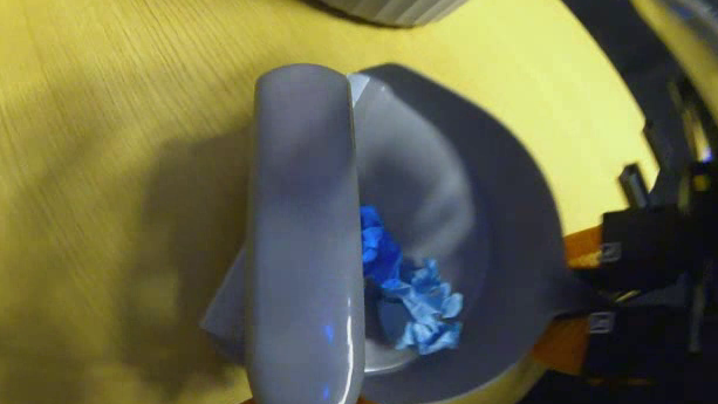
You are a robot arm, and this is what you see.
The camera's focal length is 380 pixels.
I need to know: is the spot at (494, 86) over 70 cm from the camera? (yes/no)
no
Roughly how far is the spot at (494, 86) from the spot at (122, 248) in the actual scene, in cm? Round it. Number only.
33
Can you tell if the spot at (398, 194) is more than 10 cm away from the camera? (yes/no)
yes
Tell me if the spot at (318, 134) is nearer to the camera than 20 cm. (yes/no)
yes
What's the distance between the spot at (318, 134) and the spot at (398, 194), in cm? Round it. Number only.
11
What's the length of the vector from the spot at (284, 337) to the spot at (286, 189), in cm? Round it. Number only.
5
